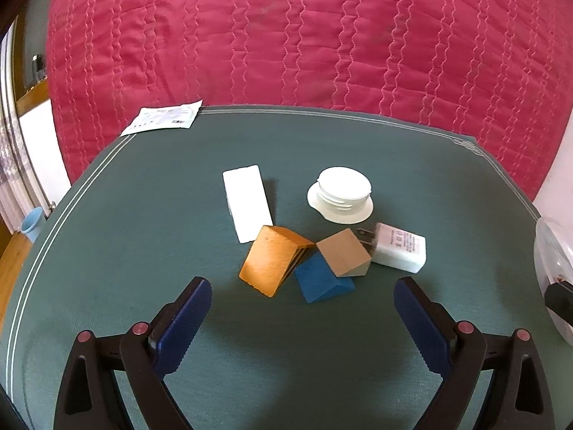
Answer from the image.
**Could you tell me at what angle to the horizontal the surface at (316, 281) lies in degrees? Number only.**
49

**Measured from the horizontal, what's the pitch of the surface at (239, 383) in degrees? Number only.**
0

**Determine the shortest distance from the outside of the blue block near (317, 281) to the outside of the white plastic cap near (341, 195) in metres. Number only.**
0.056

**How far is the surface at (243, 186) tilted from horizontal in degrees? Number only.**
46

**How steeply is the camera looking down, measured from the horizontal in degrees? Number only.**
45

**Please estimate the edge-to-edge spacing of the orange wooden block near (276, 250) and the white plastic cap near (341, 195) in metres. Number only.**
0.051

